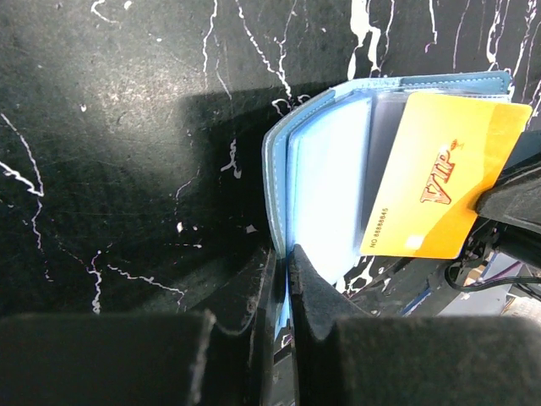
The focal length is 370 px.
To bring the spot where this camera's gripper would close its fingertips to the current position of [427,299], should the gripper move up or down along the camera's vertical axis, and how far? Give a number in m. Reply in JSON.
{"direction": "down", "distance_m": 0.079}

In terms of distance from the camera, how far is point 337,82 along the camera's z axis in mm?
157

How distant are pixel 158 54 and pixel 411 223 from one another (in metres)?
0.140

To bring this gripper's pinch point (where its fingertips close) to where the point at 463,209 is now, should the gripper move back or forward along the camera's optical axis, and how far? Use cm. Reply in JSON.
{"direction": "forward", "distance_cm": 2.7}

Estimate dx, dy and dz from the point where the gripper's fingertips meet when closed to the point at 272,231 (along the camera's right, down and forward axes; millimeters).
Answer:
(-4, -9, -19)

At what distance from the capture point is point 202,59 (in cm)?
11.6

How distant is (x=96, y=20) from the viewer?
9.4cm

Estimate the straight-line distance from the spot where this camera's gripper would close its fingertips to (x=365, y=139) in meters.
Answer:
0.062

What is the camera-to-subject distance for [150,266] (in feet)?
0.444

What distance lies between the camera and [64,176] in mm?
105

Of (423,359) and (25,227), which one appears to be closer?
(423,359)

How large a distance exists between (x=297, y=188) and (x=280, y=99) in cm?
3.8

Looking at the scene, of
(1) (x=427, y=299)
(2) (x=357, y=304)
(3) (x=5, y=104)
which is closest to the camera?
(3) (x=5, y=104)

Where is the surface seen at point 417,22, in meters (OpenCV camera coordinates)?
(0.072, -0.088, 0.175)

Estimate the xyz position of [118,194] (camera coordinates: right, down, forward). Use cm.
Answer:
(-4.8, -0.3, 11.7)

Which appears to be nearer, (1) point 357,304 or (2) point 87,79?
(2) point 87,79

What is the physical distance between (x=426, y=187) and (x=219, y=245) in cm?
10.1

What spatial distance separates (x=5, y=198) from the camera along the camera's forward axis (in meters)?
0.098

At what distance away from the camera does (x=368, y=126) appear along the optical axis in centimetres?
15.9

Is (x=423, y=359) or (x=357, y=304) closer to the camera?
(x=423, y=359)

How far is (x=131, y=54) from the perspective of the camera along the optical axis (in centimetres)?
10.3

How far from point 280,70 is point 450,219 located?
0.114 metres

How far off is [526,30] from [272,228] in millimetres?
262

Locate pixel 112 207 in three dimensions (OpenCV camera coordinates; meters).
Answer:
(-0.050, 0.001, 0.117)

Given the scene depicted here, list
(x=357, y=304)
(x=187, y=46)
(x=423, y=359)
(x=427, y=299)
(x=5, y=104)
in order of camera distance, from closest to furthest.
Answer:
(x=423, y=359) → (x=5, y=104) → (x=187, y=46) → (x=357, y=304) → (x=427, y=299)

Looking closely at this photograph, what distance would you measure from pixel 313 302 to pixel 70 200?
7.6cm

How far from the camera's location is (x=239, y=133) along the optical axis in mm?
136
